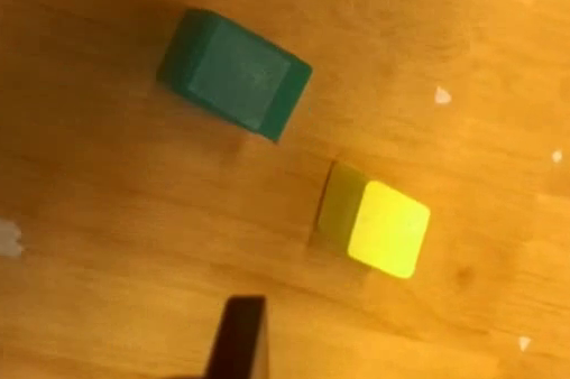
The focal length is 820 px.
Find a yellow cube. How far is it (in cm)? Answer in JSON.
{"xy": [371, 224], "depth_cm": 29.5}
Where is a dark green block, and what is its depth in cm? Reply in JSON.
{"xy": [227, 71], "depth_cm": 25.1}
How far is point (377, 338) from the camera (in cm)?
34.9
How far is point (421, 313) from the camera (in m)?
0.35
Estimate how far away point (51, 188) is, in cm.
28.3
